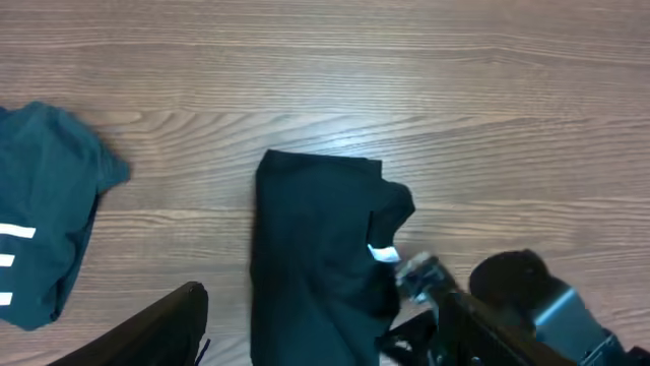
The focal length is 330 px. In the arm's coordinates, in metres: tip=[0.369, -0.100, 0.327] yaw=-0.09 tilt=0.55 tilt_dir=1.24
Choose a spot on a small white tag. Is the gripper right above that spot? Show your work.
Small white tag: pixel (383, 253)
Where the gripper would land: (286, 229)
Gap right in the image ~ 0.120 m
Gap up in the image ~ -0.028 m
Image right, in the arm's axes = (cos(yaw), sin(yaw)) = (cos(-0.09), sin(-0.09)) = (0.996, -0.090)
Image up, in the arm's axes = (-sin(yaw), cos(yaw)) = (0.090, 0.996)
Move = gap right * image right + gap up * image up = 0.120 * (0.996, -0.090) + (-0.028) * (0.090, 0.996) = (0.117, -0.039) m
New position = tip + move = (0.369, -0.100) + (0.117, -0.039) = (0.486, -0.139) m
Length of the move = sqrt(0.117**2 + (-0.039)**2) = 0.123 m
Lined up (within 0.02 m)? 0.123 >= 0.02, so no
